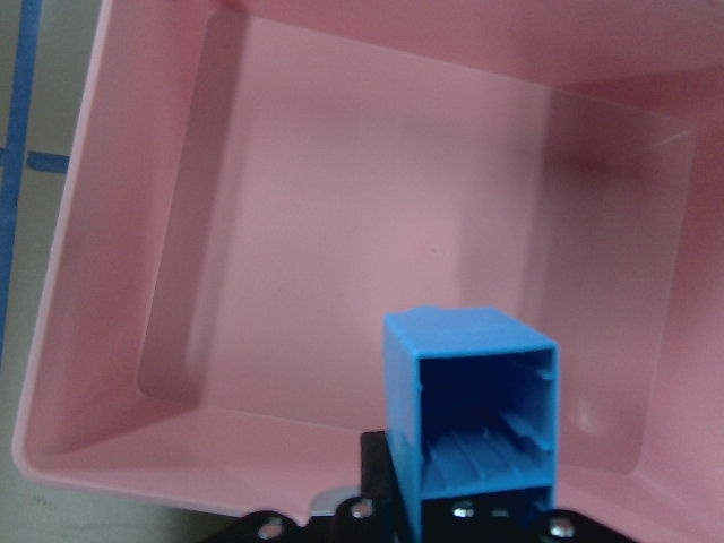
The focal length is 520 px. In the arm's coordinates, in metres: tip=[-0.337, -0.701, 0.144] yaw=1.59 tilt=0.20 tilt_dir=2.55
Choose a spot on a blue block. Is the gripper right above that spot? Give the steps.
Blue block: pixel (471, 376)
Spot straight below the gripper: (405, 461)
Error right in the picture ≈ 0.021 m
Error up in the picture ≈ 0.025 m
Picture right, in the arm's axes = (cos(yaw), sin(yaw)) = (cos(1.59), sin(1.59)) = (-0.019, 1.000)
Picture up, in the arm's axes = (-sin(yaw), cos(yaw)) = (-1.000, -0.019)
Move = error right · picture right + error up · picture up = 0.021 · (-0.019, 1.000) + 0.025 · (-1.000, -0.019) = (-0.025, 0.021) m
Target = tip + move = (-0.337, -0.701) + (-0.025, 0.021) = (-0.362, -0.680) m
Length of the move = √((-0.025)² + 0.021²) = 0.033 m
Lined up (within 0.02 m)? 0.033 ≥ 0.02, so no
